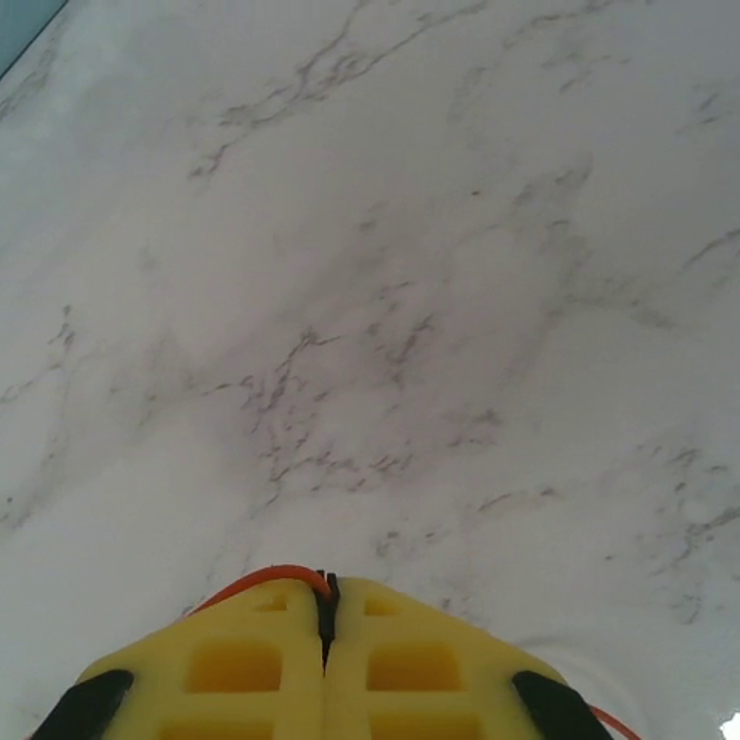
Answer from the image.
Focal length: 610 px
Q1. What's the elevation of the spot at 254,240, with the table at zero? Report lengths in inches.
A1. roughly 0.0 inches

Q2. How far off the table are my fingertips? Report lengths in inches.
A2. roughly 2.9 inches

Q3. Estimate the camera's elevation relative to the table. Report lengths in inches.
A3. roughly 6.4 inches

